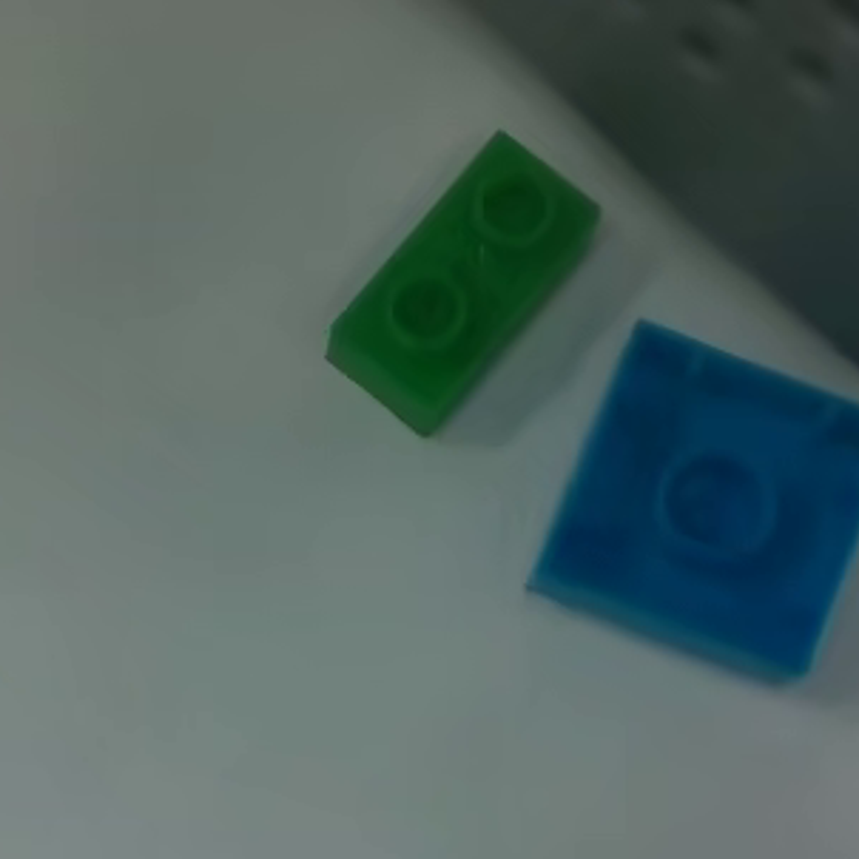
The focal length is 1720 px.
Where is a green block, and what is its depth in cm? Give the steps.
Pixel: (462, 283)
Endpoints: (376, 397), (558, 174)
Apparent size = √((558 − 376)² + (397 − 174)²) = 288 px
Real size ≈ 3.3 cm
Depth = focal length × real size / apparent size = 1720 × 3.3 / 288 = 19.7 cm
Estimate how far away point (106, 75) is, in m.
0.21
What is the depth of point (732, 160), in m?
0.19
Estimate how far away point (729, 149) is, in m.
0.18
